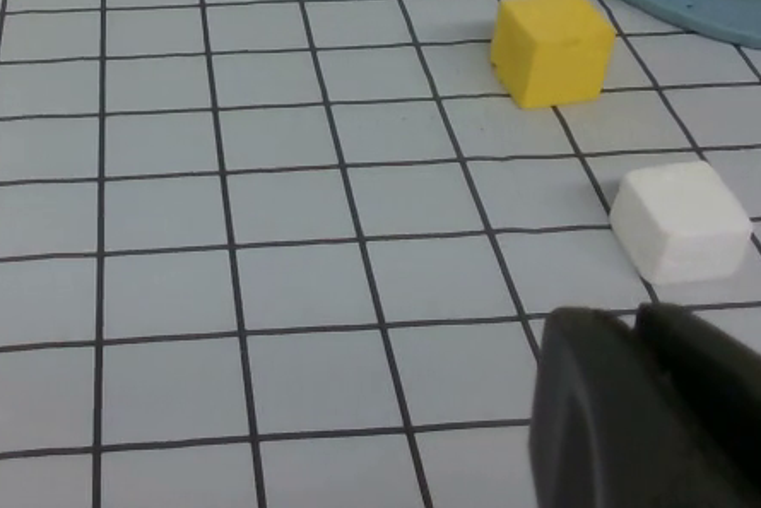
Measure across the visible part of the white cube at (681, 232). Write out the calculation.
Physical size ≈ 4.6 cm
Edge pixels: (674, 163), (687, 282)
Size in pixels = √((687 - 674)² + (282 - 163)²) = 120 px
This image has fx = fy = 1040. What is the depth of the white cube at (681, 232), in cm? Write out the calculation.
Depth = focal length × physical size / size in pixels = 1040 × 4.6 / 120 = 39.9 cm
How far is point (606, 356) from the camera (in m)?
0.10
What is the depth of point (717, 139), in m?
0.47
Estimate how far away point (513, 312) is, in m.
0.39
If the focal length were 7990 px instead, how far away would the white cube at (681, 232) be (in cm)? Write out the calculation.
Depth = focal length × physical size / size in pixels = 7990 × 4.6 / 120 = 306.3 cm
